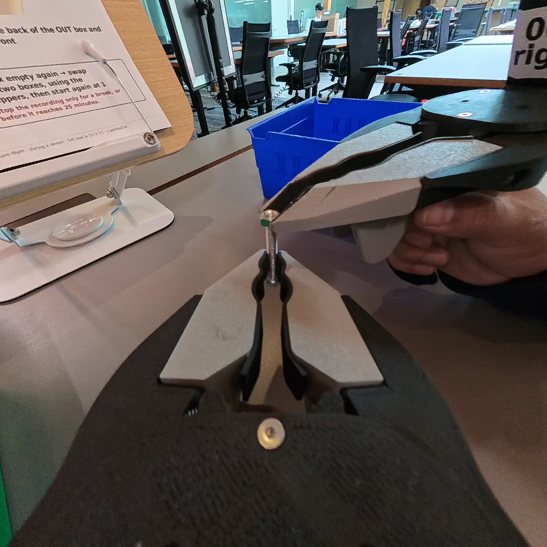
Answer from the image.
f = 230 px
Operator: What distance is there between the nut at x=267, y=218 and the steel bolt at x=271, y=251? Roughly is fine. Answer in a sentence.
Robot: I'd say 2 centimetres.
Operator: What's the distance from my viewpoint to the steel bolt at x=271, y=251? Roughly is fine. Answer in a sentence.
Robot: I'd estimate 13 centimetres.
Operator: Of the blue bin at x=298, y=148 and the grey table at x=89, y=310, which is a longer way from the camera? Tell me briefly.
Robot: Looks like the blue bin.
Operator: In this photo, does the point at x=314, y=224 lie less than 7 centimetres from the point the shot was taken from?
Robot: no
